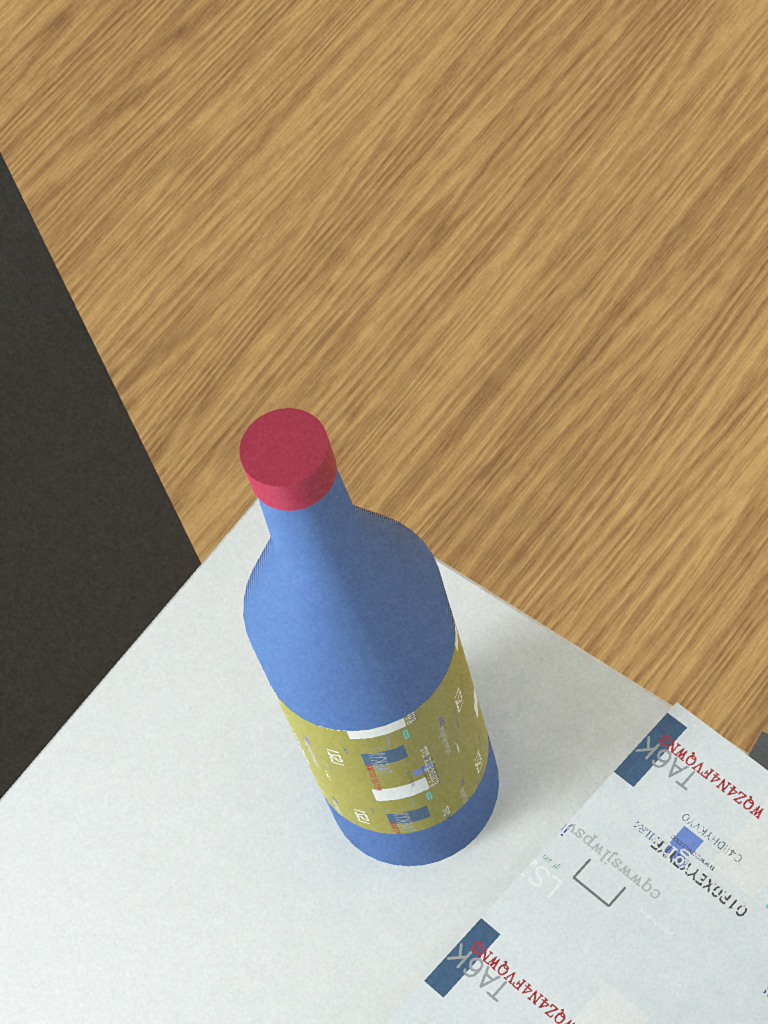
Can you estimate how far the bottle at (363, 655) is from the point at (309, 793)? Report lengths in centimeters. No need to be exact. The direct distance between the point at (309, 793) and the bottle at (363, 655) works out to 21 cm.
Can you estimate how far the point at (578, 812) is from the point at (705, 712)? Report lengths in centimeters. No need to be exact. The direct distance between the point at (705, 712) and the point at (578, 812) works out to 95 cm.
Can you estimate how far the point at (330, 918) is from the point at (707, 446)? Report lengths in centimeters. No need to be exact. The direct distance between the point at (707, 446) and the point at (330, 918) works out to 111 cm.
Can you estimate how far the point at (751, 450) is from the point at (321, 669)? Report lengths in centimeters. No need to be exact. The direct distance between the point at (321, 669) and the point at (751, 450) works out to 125 cm.
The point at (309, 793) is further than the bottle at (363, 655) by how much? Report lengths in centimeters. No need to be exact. Seen from the camera, the point at (309, 793) lies further off than the bottle at (363, 655) by about 19 cm.
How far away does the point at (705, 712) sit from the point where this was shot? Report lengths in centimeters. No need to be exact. The distance from the camera to the point at (705, 712) is 194 cm.
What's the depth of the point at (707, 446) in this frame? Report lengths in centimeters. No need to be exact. Judging by eye, the point at (707, 446) is 206 cm from the camera.
